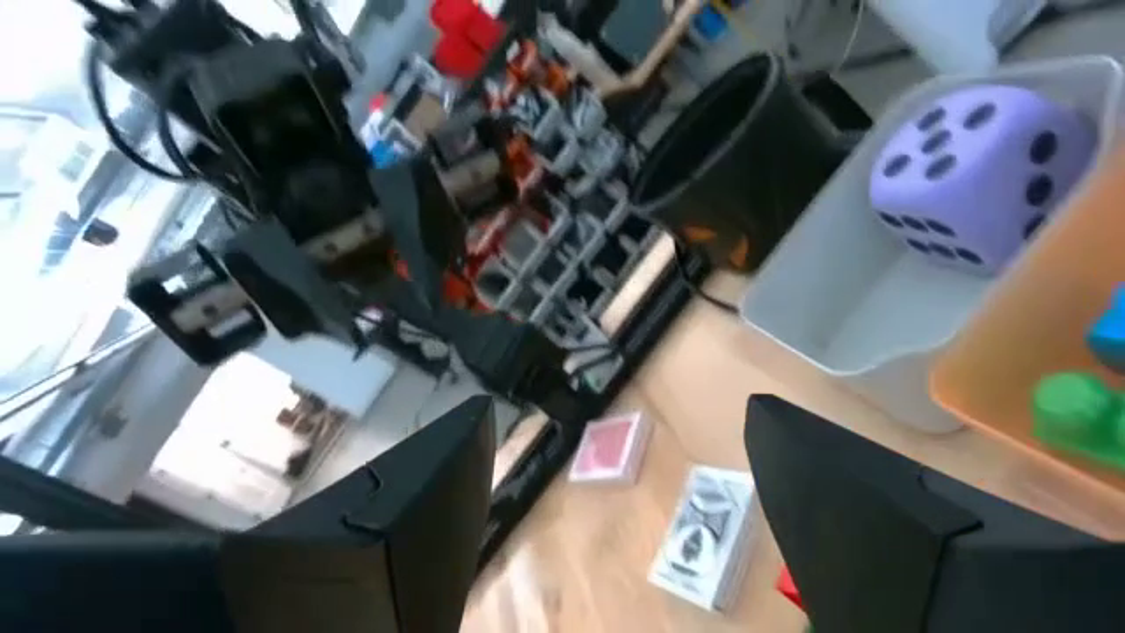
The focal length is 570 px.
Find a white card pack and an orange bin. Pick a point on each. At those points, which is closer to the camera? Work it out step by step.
White card pack: pixel (696, 572), depth ≈ 37.2 cm
Orange bin: pixel (1022, 341), depth ≈ 26.2 cm
Compare the depths: 26.2 < 37.2
Closer to the camera: orange bin
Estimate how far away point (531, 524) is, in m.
0.629
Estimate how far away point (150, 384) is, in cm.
409.0
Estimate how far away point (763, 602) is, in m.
0.341
